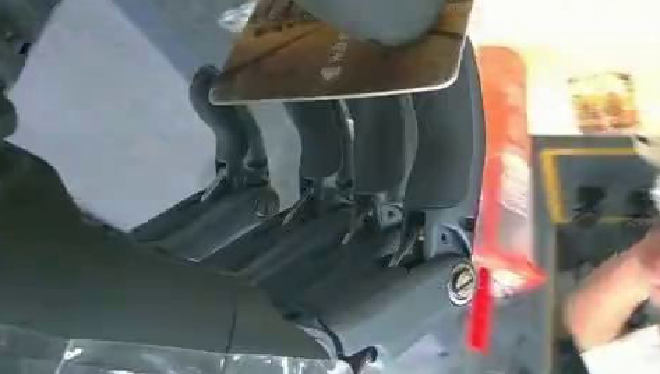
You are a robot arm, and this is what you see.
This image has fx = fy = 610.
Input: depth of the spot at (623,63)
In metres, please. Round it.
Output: 0.46 metres
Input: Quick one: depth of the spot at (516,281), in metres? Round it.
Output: 0.42 metres
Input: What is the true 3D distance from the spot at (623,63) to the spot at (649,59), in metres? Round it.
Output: 0.02 metres
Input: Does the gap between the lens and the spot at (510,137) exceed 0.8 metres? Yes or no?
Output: no
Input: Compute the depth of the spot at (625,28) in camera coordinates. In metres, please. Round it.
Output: 0.43 metres
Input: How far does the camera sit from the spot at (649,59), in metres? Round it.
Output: 0.45 metres
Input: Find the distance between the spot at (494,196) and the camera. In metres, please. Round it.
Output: 0.41 metres
